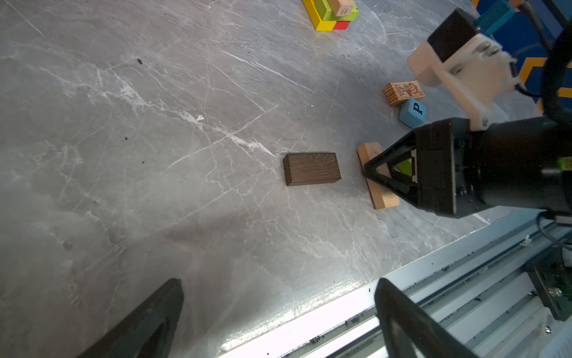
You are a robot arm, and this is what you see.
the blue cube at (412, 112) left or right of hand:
right
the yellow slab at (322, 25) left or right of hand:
right
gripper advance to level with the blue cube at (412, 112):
8.9 inches
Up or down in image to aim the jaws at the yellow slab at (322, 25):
up
